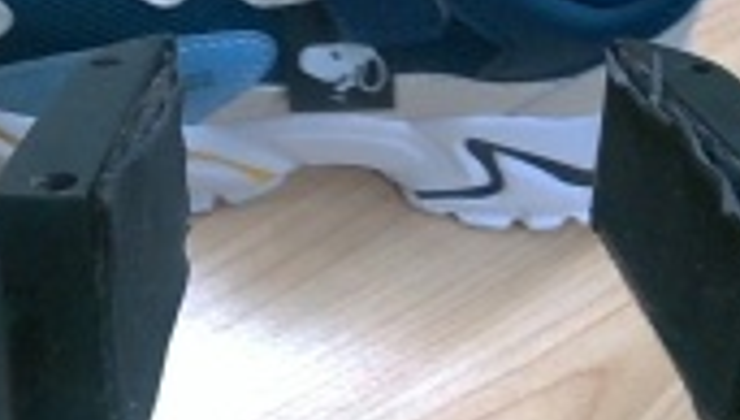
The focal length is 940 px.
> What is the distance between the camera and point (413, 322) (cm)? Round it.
Point (413, 322) sits about 22 cm away.
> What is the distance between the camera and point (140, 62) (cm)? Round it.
Point (140, 62) sits about 10 cm away.
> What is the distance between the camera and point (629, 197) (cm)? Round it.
Point (629, 197) sits about 11 cm away.
